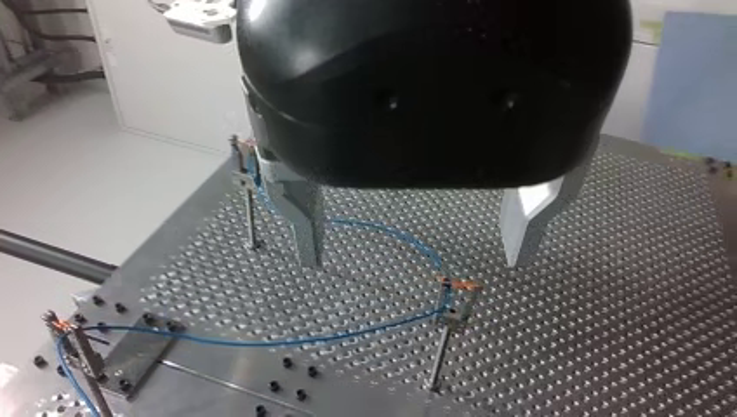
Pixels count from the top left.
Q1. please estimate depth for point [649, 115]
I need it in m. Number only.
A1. 1.21

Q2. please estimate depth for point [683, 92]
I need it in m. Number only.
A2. 1.19

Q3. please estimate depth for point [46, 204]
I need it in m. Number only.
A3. 1.73

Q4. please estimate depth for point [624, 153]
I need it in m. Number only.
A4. 0.95

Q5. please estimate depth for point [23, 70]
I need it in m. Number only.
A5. 2.01

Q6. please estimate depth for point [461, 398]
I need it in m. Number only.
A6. 0.57

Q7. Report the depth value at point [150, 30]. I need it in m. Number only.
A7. 1.72

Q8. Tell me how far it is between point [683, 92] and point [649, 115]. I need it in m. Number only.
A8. 0.08

